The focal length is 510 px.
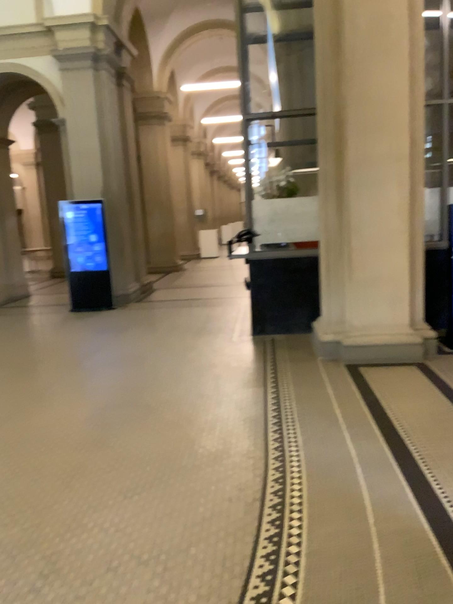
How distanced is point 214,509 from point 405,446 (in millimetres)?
1250

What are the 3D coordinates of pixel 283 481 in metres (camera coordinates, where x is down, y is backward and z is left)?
(0.96, -2.67, -0.29)

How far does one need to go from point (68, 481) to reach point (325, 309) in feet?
9.46

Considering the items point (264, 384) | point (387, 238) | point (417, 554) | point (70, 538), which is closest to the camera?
point (417, 554)

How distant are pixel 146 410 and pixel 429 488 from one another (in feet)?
6.72

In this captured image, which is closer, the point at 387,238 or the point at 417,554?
the point at 417,554

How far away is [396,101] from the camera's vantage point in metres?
4.39

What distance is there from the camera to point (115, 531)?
234 cm

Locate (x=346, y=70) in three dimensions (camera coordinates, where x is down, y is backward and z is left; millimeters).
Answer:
(-2020, -4453, -1051)

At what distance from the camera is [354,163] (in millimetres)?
4508

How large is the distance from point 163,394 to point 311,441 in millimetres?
1443

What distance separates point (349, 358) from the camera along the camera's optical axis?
4691 millimetres

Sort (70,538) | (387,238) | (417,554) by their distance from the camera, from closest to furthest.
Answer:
(417,554) → (70,538) → (387,238)

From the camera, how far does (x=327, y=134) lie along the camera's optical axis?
4633mm

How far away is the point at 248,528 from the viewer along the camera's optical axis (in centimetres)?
230

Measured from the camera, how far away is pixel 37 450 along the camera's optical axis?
10.6 ft

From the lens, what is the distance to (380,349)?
4660 millimetres

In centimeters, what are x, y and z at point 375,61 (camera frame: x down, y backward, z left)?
(-207, -438, -128)

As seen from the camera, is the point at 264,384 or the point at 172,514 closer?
the point at 172,514

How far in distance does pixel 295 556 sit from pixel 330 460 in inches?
33.7

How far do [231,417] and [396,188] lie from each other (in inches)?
100

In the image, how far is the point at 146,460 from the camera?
118 inches
